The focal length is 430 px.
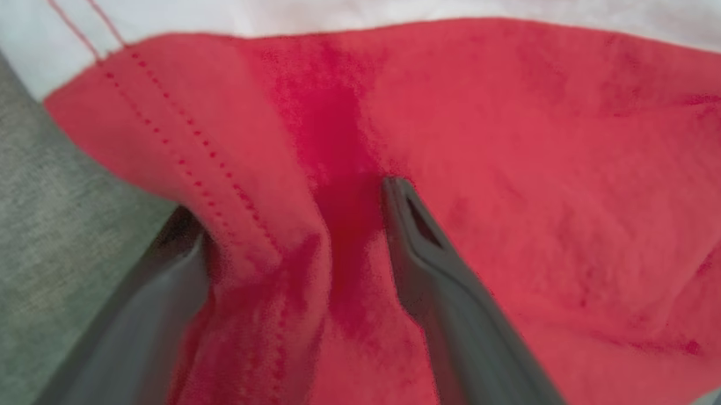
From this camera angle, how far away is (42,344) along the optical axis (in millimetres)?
88

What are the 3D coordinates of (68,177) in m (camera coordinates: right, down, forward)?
(-0.065, -0.005, 0.087)

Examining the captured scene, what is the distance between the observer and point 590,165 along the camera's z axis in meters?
0.156

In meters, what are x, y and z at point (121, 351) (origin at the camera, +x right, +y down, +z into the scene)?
(-0.036, 0.023, 0.062)

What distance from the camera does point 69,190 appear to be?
87 mm

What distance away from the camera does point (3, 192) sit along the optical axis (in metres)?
0.081

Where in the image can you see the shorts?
(519, 127)

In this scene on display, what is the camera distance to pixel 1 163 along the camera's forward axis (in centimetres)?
8.0

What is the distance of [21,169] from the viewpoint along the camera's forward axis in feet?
0.270

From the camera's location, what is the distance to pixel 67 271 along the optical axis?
8.9cm

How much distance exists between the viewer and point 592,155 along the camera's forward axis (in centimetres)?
15.8
